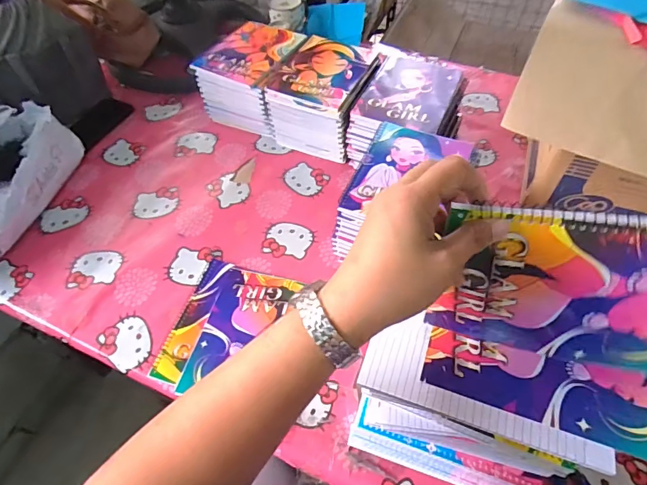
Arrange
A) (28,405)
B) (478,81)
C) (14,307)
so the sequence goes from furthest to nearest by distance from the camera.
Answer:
(28,405), (478,81), (14,307)

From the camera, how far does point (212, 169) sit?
82.5 centimetres

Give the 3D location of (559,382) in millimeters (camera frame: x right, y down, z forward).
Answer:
(198, 118, 361)

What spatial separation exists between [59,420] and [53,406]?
0.05 meters

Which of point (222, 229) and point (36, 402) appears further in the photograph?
point (36, 402)

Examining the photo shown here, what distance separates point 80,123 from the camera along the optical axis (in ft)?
2.89

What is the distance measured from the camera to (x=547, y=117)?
0.55 metres

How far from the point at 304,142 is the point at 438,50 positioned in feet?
3.39

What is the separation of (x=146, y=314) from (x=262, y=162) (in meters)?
0.35

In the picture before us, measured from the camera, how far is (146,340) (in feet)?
2.03

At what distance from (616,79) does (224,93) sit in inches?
25.41

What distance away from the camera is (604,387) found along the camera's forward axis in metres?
0.36

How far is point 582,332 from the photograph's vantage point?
1.112ft

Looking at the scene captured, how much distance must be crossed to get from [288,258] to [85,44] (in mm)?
623

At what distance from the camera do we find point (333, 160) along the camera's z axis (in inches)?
32.58

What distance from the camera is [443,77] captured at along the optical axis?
0.76m

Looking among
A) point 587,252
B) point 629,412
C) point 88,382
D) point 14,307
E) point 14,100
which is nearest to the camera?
point 587,252

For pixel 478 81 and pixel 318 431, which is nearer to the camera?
pixel 318 431

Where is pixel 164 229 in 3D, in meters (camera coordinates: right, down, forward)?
(-0.271, -0.022, 0.734)

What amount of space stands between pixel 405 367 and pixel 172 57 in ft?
3.57

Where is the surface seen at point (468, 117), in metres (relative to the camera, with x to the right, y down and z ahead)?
(0.303, -0.260, 0.898)

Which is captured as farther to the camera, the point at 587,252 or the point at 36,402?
the point at 36,402

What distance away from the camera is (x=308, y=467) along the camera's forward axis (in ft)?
1.74
